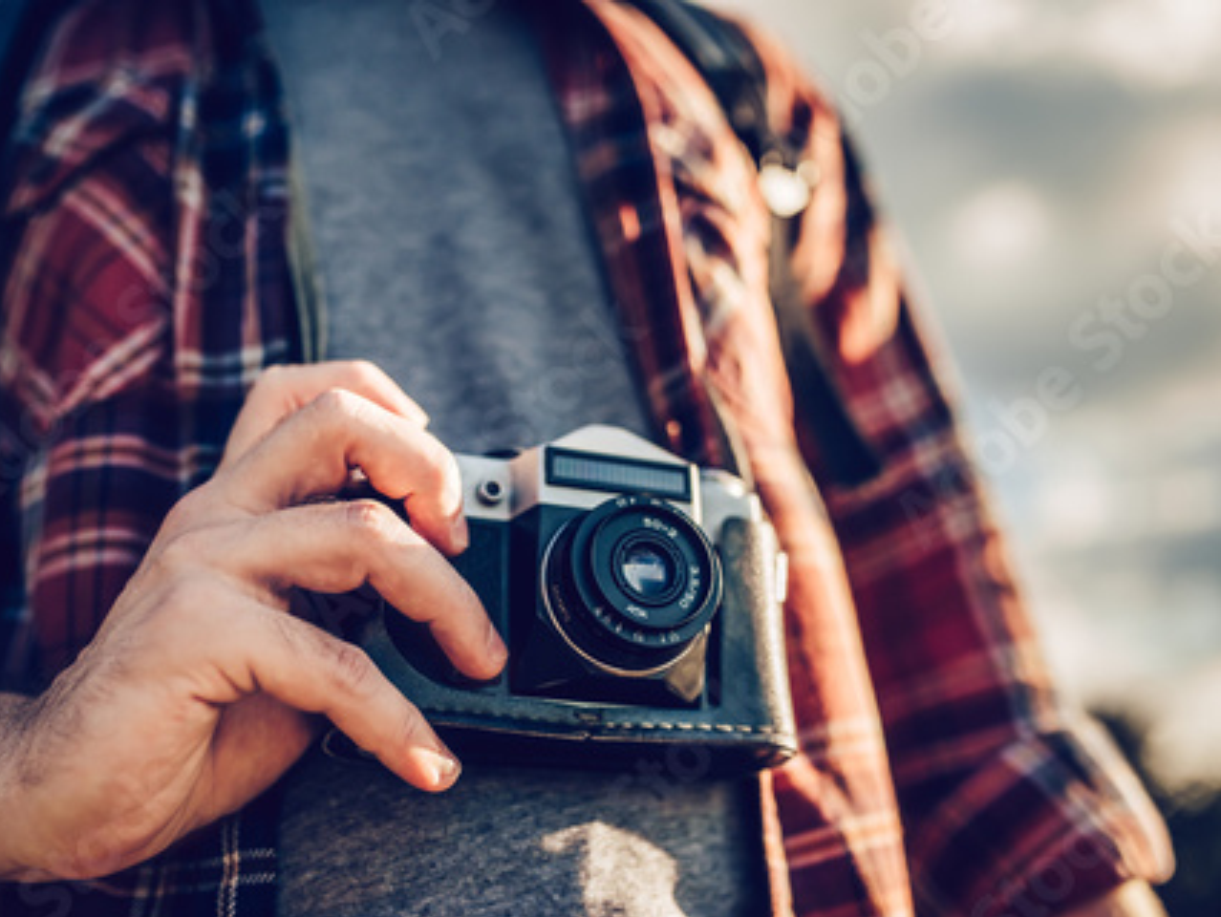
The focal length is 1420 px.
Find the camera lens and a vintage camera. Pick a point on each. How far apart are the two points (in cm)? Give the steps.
Camera lens: at (631, 583), depth: about 42.3 cm
Vintage camera: at (611, 611), depth: about 41.7 cm
Offset across the image: about 1.0 cm
Depth offset = 42.3 - 41.7 = 0.6 cm
Total distance = sqrt(offset across the image^2 + depth offset^2) = sqrt(1.0^2 + 0.6^2) = 1.2 cm
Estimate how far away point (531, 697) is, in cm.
41.6
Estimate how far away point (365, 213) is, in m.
0.522
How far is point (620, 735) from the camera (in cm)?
41.2
